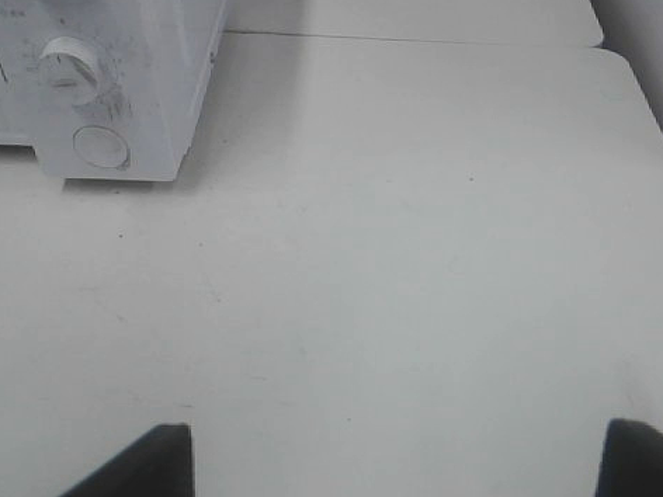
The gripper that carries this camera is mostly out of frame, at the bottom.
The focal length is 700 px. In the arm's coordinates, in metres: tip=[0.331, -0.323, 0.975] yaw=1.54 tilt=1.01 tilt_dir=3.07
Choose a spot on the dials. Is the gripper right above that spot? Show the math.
Dials: pixel (68, 65)
Where the gripper would land: below the picture
Gap right in the picture ≈ -0.183 m
Gap up in the picture ≈ 0.320 m
Picture right, in the arm's axes = (cos(yaw), sin(yaw)) = (cos(1.54), sin(1.54)) = (0.031, 1.000)
Picture up, in the arm's axes = (-sin(yaw), cos(yaw)) = (-1.000, 0.031)
Move = gap right * picture right + gap up * picture up = -0.183 * (0.031, 1.000) + 0.320 * (-1.000, 0.031) = (-0.326, -0.173) m
Goal = tip + move = (0.331, -0.323) + (-0.326, -0.173) = (0.005, -0.496) m
Distance to move = sqrt((-0.326)^2 + (-0.173)^2) = 0.369 m
Lined up (within 0.02 m)? 0.369 >= 0.02, so no
